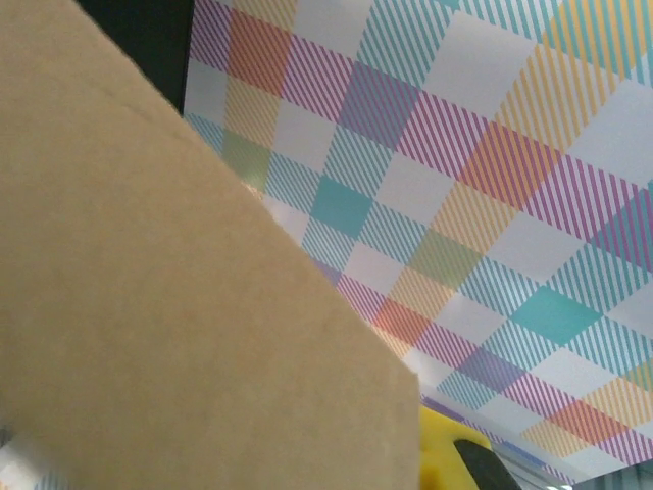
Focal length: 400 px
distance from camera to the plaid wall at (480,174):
498 mm
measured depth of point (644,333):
531 mm
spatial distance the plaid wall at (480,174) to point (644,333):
314 mm
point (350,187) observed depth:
596 mm
